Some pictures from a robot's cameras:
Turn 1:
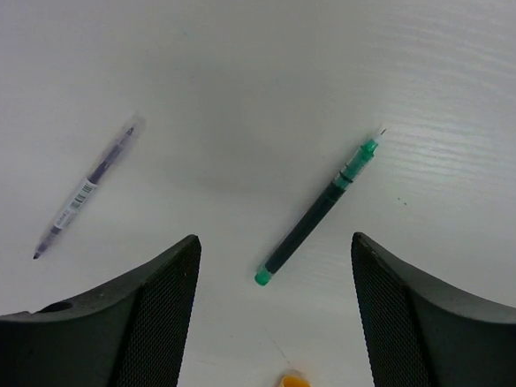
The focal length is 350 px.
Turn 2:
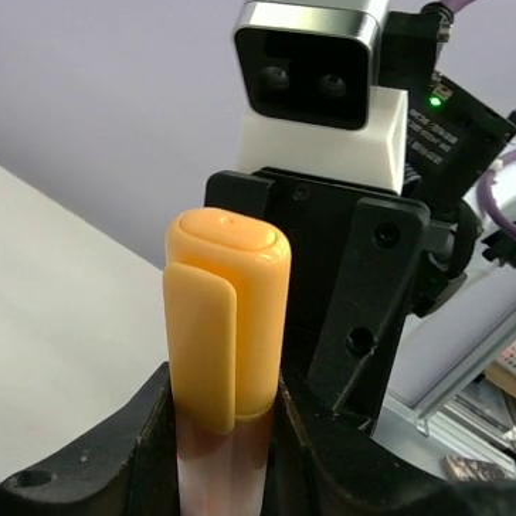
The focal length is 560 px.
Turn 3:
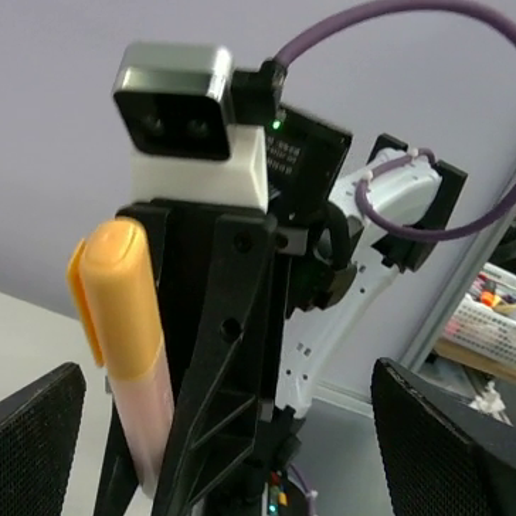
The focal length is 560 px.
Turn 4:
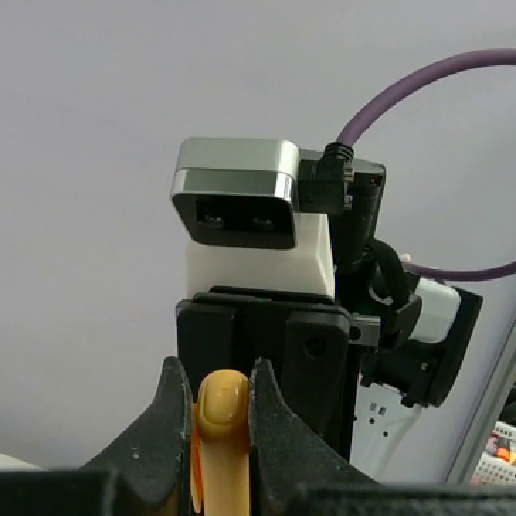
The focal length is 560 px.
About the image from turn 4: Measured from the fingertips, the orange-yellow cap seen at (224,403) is twenty-three millimetres away.
